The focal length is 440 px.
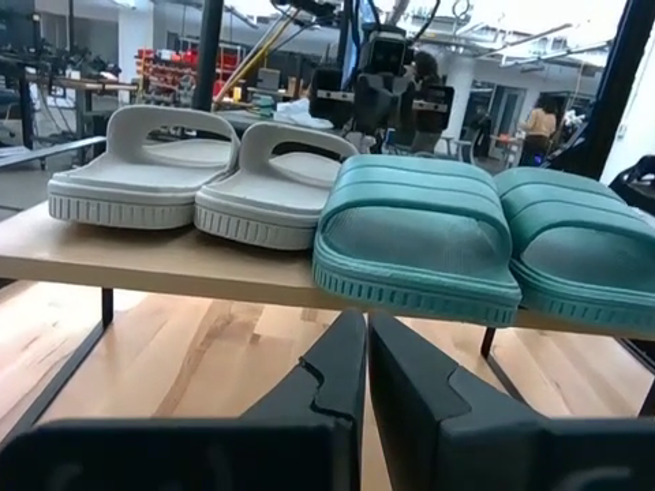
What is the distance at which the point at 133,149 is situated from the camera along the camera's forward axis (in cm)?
36.3

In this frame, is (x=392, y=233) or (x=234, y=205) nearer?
(x=392, y=233)

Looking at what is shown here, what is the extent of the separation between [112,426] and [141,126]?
37.3 cm

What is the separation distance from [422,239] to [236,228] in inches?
4.97

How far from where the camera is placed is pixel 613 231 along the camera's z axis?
253 millimetres

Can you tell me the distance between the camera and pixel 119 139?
1.171 feet

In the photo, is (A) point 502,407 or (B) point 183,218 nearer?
(A) point 502,407

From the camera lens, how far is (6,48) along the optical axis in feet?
11.23

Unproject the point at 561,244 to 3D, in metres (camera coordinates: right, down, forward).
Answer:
(0.136, 0.000, 0.256)

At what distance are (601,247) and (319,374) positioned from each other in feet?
0.80

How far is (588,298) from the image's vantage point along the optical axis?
0.789ft

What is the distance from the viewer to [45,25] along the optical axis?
3.51 metres

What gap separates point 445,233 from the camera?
9.46 inches

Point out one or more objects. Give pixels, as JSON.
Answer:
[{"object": "teal slides", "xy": [506, 246]}, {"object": "plank", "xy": [131, 259]}]

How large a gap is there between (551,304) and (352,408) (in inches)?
8.77

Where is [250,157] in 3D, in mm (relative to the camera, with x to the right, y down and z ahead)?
(-68, -77, 388)

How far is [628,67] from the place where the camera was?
62.7cm

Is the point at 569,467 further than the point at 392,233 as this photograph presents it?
No
